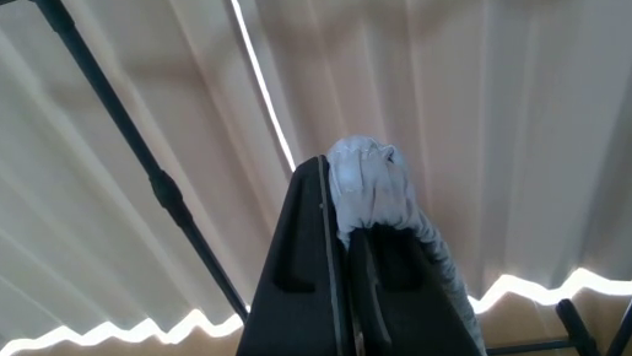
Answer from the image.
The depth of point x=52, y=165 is 91.3 cm.
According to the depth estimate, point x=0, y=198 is 97.6 cm from the camera.
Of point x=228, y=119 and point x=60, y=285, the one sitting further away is point x=60, y=285.
